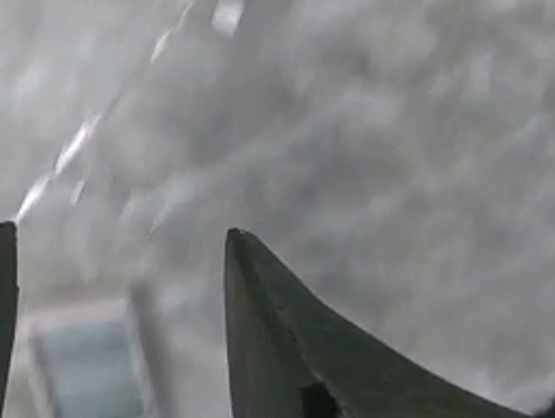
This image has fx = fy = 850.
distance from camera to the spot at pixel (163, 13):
8 in
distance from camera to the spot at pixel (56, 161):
9 in
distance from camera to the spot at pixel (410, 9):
8 in
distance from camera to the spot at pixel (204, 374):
10 in
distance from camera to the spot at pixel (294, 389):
3 in
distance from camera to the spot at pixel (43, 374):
9 in
